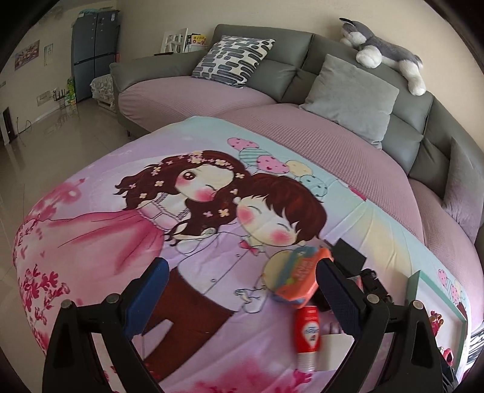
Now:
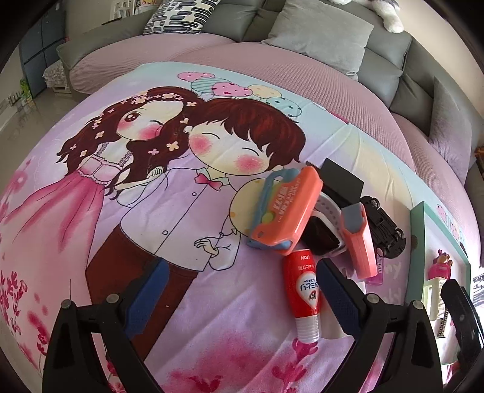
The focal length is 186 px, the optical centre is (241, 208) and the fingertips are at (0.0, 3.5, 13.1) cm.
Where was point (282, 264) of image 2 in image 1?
[295, 314]
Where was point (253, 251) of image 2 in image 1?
[275, 303]
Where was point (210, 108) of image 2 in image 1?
[255, 182]
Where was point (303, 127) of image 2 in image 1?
[326, 207]
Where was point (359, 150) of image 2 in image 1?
[370, 227]
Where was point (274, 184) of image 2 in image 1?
[298, 257]
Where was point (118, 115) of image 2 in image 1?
[176, 170]
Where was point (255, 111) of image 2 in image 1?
[290, 190]
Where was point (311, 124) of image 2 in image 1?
[333, 204]
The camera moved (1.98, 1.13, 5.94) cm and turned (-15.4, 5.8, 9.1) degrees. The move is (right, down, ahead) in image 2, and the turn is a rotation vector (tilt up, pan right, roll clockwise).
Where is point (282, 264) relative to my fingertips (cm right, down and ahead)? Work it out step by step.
Same point in image 1: (295, 314)
Lens distortion: too large to triangulate
Depth by eye: about 14.3 cm
Right of the camera: about 3.3 cm
Down from the camera: about 4.6 cm
Offset = (right, down, depth) - fingertips = (3.3, 4.6, 14.3) - (0.0, 3.5, 13.1) = (3.3, 1.1, 1.2) cm
Between the fingers? maybe
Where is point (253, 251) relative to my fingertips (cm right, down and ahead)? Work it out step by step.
Same point in image 1: (275, 303)
Lens distortion: too large to triangulate
Depth by eye: about 14.6 cm
Right of the camera = (x - centre x) * depth / focal length = (253 - 241) * 14.6 / 186 = 0.9 cm
Down from the camera = (y - centre y) * depth / focal length = (251 - 208) * 14.6 / 186 = 3.4 cm
Offset = (right, down, depth) - fingertips = (0.9, 3.4, 14.6) - (0.0, 3.5, 13.1) = (0.9, -0.1, 1.5) cm
Between the fingers? maybe
